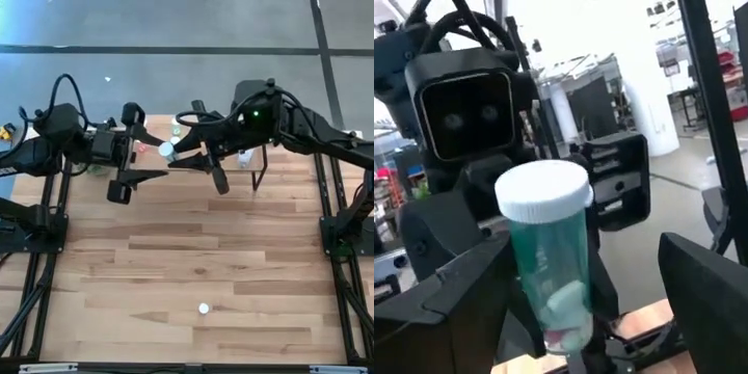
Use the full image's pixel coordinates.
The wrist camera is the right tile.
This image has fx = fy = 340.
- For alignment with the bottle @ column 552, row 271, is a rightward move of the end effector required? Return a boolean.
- False
